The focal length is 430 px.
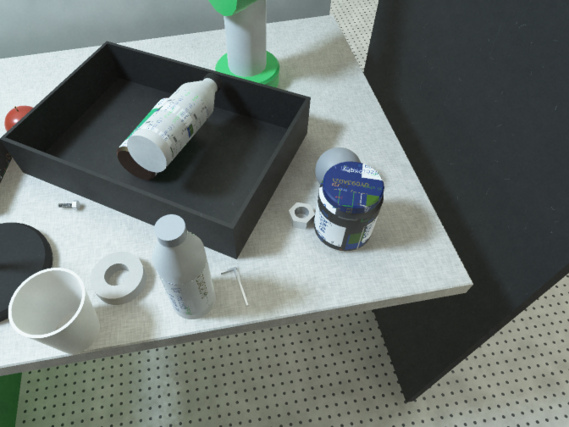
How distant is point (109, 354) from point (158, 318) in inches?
2.95

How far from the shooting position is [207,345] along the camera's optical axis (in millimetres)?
1230

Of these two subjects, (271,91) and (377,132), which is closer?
(271,91)

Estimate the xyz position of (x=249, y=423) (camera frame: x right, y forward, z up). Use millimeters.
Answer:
(-91, 1119, -541)

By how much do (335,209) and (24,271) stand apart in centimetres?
40.6

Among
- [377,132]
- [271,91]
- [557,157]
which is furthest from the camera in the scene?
[377,132]

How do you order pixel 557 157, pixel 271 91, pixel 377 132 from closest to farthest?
pixel 557 157, pixel 271 91, pixel 377 132

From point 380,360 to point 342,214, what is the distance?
83.3 centimetres

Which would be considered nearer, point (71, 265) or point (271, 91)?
point (71, 265)

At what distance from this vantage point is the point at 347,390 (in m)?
1.178

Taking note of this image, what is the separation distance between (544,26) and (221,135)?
0.450m

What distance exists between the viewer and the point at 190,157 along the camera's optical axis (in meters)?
0.681

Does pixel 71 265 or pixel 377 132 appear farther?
pixel 377 132

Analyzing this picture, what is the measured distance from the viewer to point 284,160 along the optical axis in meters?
0.638

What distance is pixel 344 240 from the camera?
565mm

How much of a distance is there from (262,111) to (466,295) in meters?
0.476

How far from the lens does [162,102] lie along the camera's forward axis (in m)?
0.659

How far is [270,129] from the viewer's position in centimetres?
72.1

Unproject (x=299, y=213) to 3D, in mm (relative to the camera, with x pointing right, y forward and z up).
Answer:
(21, 626, 1)

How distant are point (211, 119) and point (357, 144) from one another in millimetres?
248

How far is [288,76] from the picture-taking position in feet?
2.642

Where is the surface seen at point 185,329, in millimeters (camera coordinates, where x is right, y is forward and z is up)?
(-121, 522, -141)

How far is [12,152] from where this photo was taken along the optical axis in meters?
0.615
